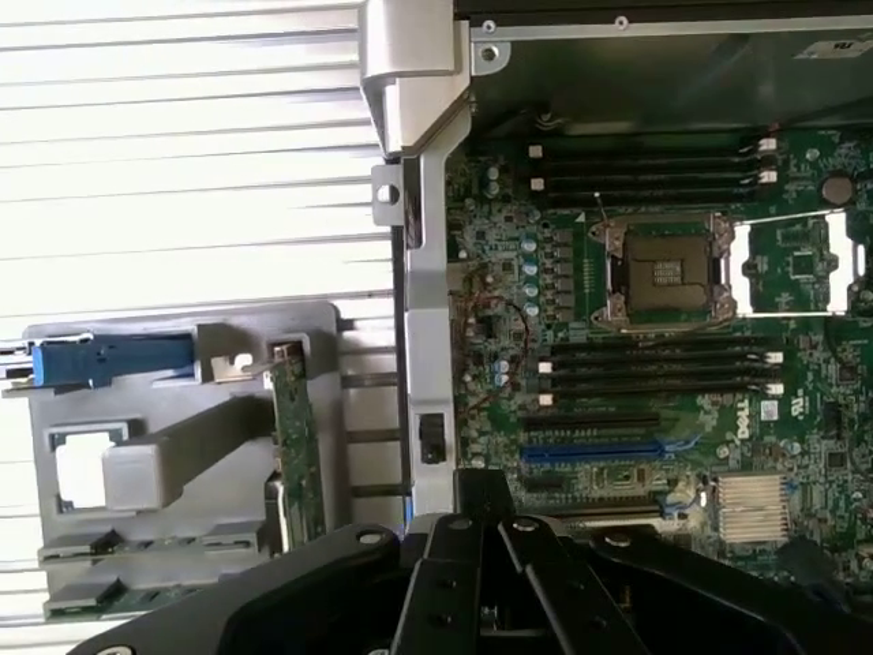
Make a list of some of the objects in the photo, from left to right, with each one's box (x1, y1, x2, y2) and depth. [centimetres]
- green circuit board: [270, 343, 326, 549], 31.8 cm
- open desktop computer chassis: [360, 0, 873, 514], 20.3 cm
- green computer motherboard: [446, 130, 873, 598], 36.0 cm
- silver heatsink: [719, 475, 788, 543], 36.1 cm

